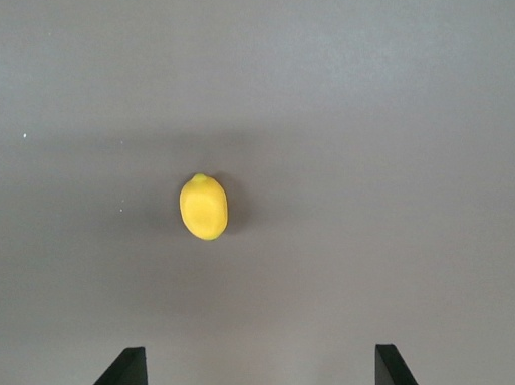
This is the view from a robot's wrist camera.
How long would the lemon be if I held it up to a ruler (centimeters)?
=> It measures roughly 8.5 centimetres.
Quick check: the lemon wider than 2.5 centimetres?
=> yes
